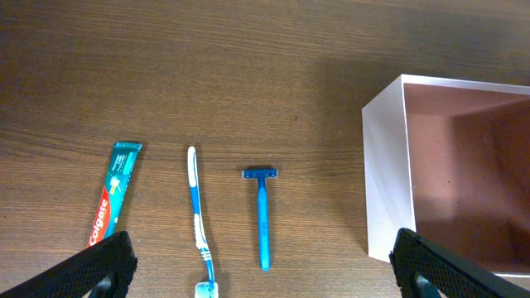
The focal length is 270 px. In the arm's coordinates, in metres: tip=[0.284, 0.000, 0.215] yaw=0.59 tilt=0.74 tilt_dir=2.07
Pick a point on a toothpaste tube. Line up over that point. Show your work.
Toothpaste tube: at (126, 150)
Spot straight below the gripper: (247, 232)
Offset right in the picture ≈ -0.145 m
Offset up in the picture ≈ 0.090 m
Picture right, in the arm's axes = (cos(yaw), sin(yaw)) = (cos(0.59), sin(0.59)) = (0.831, 0.556)
Picture up, in the arm's axes = (-sin(yaw), cos(yaw)) = (-0.556, 0.831)
Move = offset right × picture right + offset up × picture up = -0.145 × (0.831, 0.556) + 0.090 × (-0.556, 0.831) = (-0.171, -0.006) m
Goal = tip + move = (0.284, 0.000) + (-0.171, -0.006) = (0.113, -0.006) m
Length of the move = √((-0.171)² + (-0.006)²) = 0.171 m
Lined up to begin with (within 0.02 m)? 0.171 ≥ 0.02, so no
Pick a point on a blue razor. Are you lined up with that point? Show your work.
Blue razor: at (260, 174)
Spot straight below the gripper: (247, 232)
Offset right in the picture ≈ 0.013 m
Offset up in the picture ≈ 0.066 m
Picture right, in the arm's axes = (cos(yaw), sin(yaw)) = (cos(0.59), sin(0.59)) = (0.831, 0.556)
Picture up, in the arm's axes = (-sin(yaw), cos(yaw)) = (-0.556, 0.831)
Move = offset right × picture right + offset up × picture up = 0.013 × (0.831, 0.556) + 0.066 × (-0.556, 0.831) = (-0.026, 0.062) m
Goal = tip + move = (0.284, 0.000) + (-0.026, 0.062) = (0.258, 0.062) m
Length of the move = √((-0.026)² + 0.062²) = 0.067 m
Lined up (within 0.02 m)? 0.067 ≥ 0.02, so no
